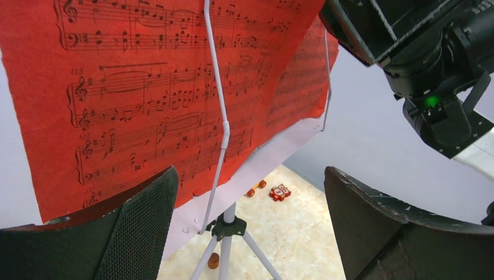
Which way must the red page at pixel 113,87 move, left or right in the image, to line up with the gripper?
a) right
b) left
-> a) right
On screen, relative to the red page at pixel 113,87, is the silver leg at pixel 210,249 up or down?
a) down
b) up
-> a) down
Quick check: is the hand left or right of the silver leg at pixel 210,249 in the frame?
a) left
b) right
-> b) right
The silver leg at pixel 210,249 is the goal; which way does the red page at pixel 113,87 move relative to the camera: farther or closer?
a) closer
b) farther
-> b) farther
